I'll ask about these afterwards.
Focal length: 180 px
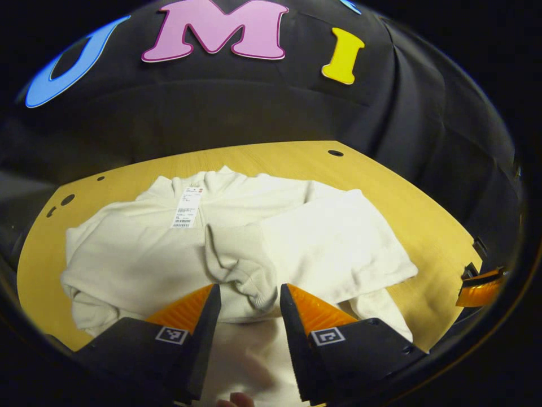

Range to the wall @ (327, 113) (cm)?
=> 54.5
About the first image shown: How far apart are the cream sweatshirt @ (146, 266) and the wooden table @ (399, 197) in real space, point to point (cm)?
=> 51.1
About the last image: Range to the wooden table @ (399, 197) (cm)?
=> 36.0
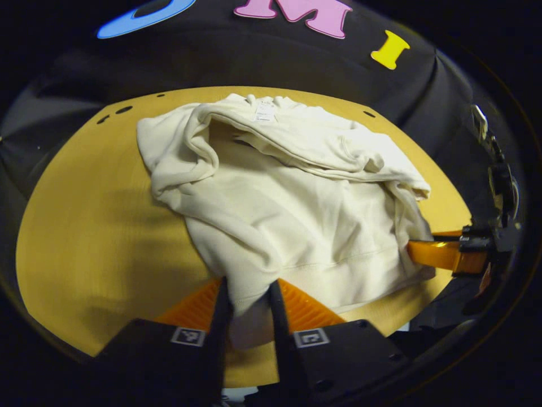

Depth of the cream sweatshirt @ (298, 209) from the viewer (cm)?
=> 18.4
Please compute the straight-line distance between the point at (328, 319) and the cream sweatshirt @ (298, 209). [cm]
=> 12.5
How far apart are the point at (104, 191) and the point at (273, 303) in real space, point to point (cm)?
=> 24.3
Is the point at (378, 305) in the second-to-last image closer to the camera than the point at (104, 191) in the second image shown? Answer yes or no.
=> yes
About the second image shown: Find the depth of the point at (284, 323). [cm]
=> 7.6
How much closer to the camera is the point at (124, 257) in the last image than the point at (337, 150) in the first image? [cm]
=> 46.5
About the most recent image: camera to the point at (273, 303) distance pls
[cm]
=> 9.9
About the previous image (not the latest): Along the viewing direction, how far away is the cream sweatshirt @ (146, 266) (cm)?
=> 16.2
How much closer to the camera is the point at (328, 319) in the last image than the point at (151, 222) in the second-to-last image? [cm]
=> 15.5
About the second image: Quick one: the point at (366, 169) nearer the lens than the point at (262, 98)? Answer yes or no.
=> yes
